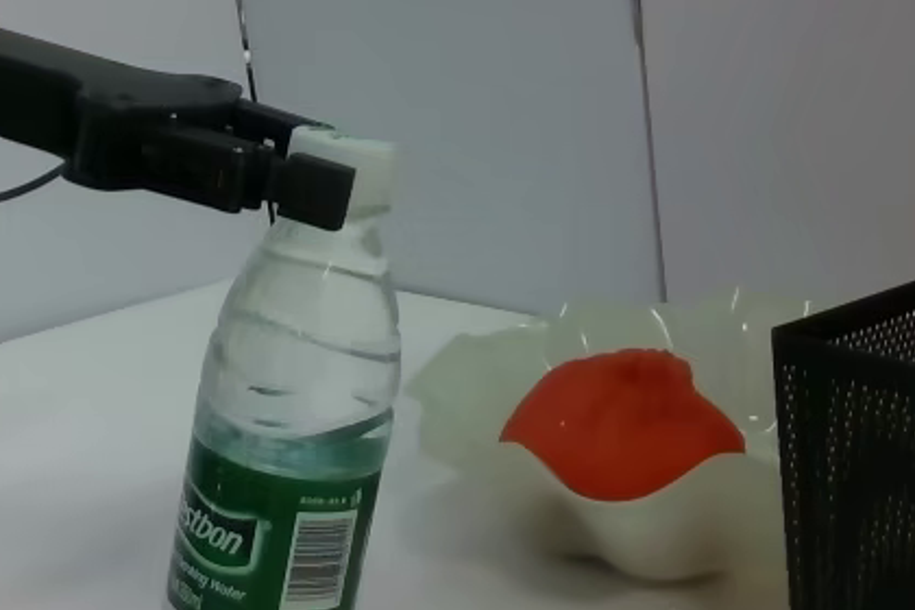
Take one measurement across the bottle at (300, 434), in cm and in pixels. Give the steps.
Physical size ≈ 5.5 cm
Edge pixels: (197, 417), (386, 448)
Size in the image = √((386 - 197)² + (448 - 417)²) = 192 px
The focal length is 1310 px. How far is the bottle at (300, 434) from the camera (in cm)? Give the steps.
Distance = focal length · physical size / size in the image = 1310 · 5.5 / 192 = 37.5 cm
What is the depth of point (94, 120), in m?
0.355
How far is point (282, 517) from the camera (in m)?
0.370
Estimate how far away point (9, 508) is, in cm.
61.8
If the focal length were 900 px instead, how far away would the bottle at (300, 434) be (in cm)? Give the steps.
Distance = focal length · physical size / size in the image = 900 · 5.5 / 192 = 25.8 cm
